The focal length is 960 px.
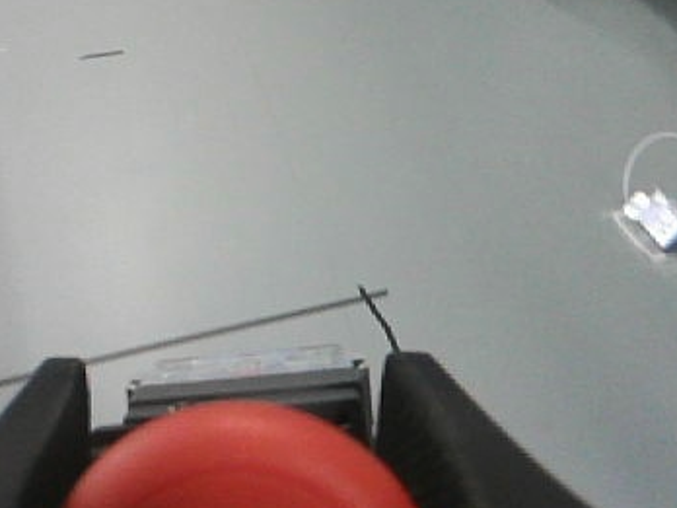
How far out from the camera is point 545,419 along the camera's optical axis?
1.358 meters

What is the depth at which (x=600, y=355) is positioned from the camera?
4.726ft

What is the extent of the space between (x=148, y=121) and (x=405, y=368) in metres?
1.670

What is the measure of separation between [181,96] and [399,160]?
1.415 ft

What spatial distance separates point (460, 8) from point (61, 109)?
0.867m

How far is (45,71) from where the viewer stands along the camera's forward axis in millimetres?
1811

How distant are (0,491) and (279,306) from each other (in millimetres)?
1369

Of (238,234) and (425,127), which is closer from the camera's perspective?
(238,234)

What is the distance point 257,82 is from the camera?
1.826 metres

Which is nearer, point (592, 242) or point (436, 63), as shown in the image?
point (592, 242)

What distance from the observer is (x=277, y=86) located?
71.66 inches

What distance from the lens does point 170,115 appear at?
5.707ft

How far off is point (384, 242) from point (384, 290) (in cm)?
10.4

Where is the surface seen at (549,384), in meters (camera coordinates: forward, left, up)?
(1.397, -0.290, -0.179)

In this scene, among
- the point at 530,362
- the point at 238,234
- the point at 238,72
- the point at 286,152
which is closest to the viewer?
the point at 530,362

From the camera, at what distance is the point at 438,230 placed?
158.6cm

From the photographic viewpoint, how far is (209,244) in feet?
5.013

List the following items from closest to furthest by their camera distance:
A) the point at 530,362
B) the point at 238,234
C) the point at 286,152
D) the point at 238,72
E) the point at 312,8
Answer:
the point at 530,362 < the point at 238,234 < the point at 286,152 < the point at 238,72 < the point at 312,8

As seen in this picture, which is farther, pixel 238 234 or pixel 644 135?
pixel 644 135

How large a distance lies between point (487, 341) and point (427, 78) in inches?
24.75

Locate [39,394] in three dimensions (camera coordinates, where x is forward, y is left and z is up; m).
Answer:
(0.102, 0.032, -0.015)

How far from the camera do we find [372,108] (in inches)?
70.68

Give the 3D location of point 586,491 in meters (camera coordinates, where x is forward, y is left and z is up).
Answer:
(1.290, -0.309, -0.297)
